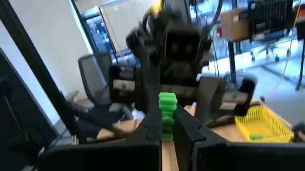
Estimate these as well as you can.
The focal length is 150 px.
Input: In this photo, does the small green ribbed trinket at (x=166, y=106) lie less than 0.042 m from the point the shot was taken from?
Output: No.
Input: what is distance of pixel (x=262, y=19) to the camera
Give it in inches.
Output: Around 69.9 in.
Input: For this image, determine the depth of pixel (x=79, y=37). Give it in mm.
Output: Around 3217 mm.
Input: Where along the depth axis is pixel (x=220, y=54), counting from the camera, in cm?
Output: Around 324.0 cm.
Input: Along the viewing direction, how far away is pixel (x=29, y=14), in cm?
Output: Around 294.4 cm.
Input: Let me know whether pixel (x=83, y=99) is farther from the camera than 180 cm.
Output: Yes.
